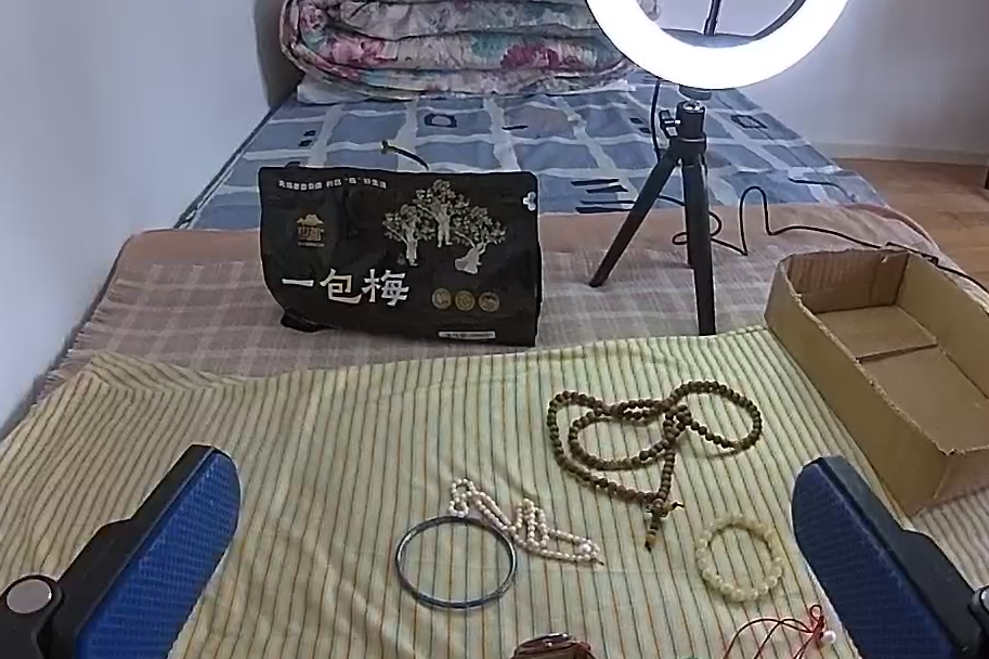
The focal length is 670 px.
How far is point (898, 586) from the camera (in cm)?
6.9
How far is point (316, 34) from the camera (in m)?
1.193
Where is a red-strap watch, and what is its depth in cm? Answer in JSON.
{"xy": [551, 650], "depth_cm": 29.4}
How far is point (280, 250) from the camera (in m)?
0.547
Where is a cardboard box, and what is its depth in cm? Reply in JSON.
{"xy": [949, 401], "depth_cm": 45.7}
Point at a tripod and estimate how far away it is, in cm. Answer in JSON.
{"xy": [684, 151], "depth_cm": 55.1}
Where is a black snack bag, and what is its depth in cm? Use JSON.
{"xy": [359, 249], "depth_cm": 54.2}
